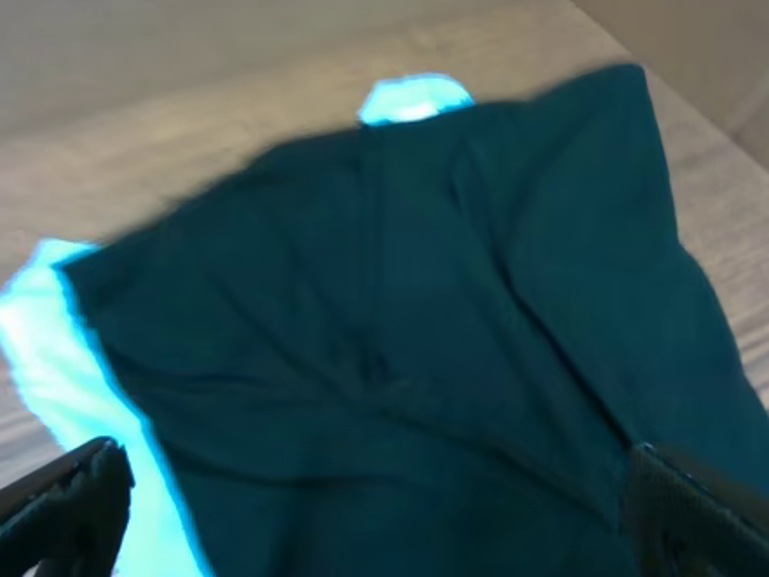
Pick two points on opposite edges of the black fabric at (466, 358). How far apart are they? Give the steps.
True span ≈ 23.3 cm
Endpoints: (156, 431), (715, 300)
Apparent span = sqrt((715 - 156)^2 + (431 - 300)^2) = 574 px
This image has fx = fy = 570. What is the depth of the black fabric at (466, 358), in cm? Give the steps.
Depth = focal length * true span / apparent span = 570 * 23.3 / 574 = 23.1 cm
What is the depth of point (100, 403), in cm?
21.6
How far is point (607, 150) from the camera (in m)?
0.285
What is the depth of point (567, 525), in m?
0.191
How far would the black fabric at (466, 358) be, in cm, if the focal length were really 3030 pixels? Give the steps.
Depth = focal length * true span / apparent span = 3030 * 23.3 / 574 = 123.0 cm
